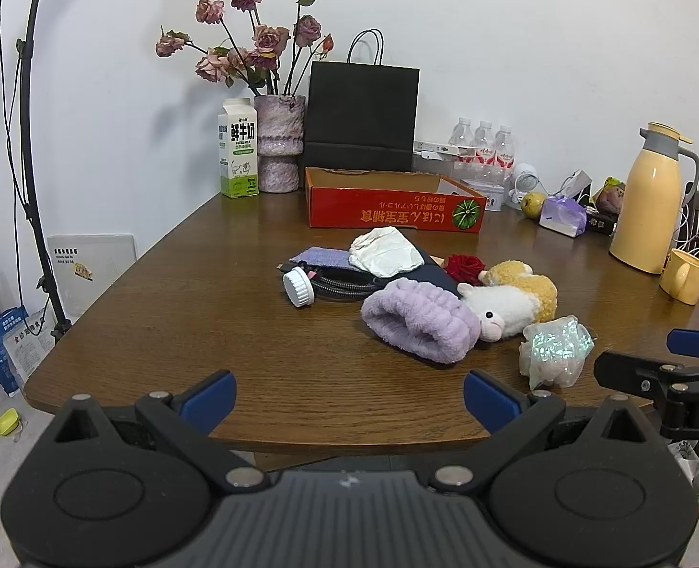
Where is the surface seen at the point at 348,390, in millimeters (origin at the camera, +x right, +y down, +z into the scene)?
(-1, 82, 267)

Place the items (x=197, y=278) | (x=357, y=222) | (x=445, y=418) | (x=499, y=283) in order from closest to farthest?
1. (x=445, y=418)
2. (x=499, y=283)
3. (x=197, y=278)
4. (x=357, y=222)

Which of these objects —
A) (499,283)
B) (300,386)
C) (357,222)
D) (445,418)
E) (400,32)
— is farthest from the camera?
(400,32)

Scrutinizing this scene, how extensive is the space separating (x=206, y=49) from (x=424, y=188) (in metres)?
0.694

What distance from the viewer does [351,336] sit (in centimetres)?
33.2

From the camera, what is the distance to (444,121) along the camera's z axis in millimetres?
865

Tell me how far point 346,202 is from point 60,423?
55.5 centimetres

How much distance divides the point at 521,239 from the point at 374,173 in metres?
0.359

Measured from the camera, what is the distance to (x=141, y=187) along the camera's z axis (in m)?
0.914

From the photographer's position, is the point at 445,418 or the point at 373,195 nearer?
the point at 445,418

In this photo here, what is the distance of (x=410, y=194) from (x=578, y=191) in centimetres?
50.4

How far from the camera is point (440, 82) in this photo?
0.815 meters

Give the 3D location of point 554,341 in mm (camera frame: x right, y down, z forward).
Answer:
(162, 45, 248)

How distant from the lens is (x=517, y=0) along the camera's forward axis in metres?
0.685

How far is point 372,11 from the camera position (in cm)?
72.4

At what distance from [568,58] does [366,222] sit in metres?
0.853

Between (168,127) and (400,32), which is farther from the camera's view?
(168,127)

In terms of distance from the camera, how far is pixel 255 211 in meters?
0.687

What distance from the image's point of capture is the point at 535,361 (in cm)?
24.7

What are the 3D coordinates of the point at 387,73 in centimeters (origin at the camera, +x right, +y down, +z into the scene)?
(8.6, -47.9, 71.2)

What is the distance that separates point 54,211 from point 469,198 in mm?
1292

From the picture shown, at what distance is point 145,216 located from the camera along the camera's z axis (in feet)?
3.135

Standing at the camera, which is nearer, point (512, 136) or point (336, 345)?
point (336, 345)
